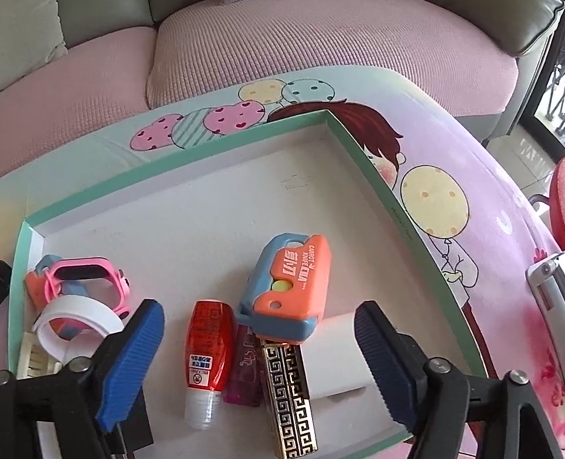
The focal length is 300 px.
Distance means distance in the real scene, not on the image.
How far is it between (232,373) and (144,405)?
63mm

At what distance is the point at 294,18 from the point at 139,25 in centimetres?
51.4

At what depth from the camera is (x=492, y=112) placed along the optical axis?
1.829ft

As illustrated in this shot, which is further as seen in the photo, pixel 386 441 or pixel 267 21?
pixel 267 21

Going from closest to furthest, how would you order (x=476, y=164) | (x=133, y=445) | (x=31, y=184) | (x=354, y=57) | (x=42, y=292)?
(x=133, y=445)
(x=42, y=292)
(x=476, y=164)
(x=31, y=184)
(x=354, y=57)

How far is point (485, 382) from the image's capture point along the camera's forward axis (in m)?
0.06

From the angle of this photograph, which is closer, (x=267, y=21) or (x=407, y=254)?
(x=407, y=254)

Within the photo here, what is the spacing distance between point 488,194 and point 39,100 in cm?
69.0

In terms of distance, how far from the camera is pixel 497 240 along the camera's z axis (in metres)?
0.19

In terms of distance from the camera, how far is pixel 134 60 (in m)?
0.48

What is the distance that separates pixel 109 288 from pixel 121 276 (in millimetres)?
24

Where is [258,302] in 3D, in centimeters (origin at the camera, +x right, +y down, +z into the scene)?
(-1.1, 3.4, 13.9)

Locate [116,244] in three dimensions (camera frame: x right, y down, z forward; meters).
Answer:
(-0.130, 0.013, 0.213)

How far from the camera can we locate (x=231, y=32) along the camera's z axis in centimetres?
42.7

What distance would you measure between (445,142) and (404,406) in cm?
25.7

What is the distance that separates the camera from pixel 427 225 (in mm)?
202

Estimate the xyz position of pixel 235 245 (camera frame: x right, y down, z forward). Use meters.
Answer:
(-0.032, 0.011, 0.208)

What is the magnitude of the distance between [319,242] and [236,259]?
58mm

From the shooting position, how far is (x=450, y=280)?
0.588 feet

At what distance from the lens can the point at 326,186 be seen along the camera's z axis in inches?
9.07

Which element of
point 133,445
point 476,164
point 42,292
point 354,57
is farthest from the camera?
point 354,57

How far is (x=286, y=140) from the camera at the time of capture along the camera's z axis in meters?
0.24

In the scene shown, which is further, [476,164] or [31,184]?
[31,184]
